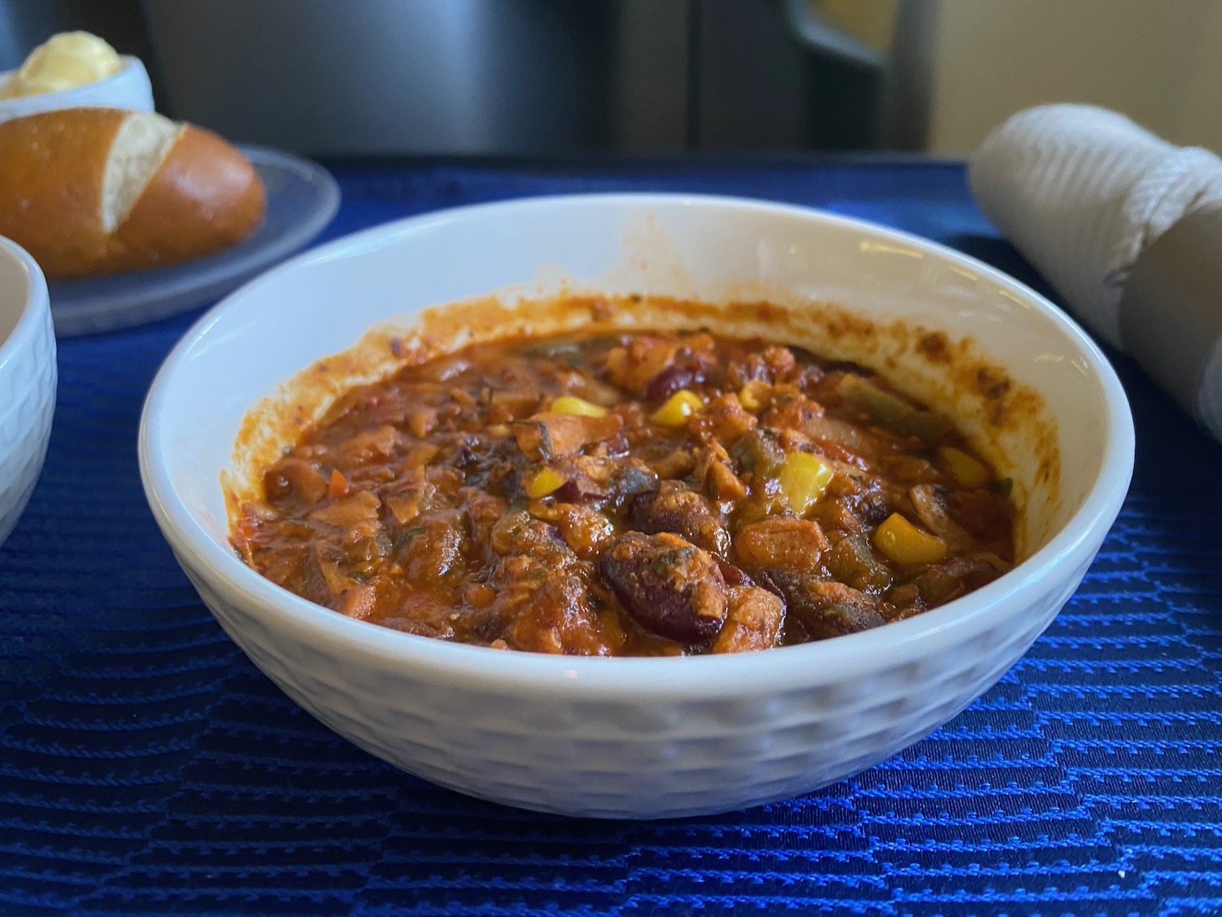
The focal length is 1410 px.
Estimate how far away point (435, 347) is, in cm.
29.0
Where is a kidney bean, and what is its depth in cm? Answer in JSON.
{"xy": [667, 586], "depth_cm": 19.8}
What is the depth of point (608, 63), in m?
0.431
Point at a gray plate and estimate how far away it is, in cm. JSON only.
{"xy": [209, 274], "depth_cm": 32.9}
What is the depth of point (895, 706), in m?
0.166
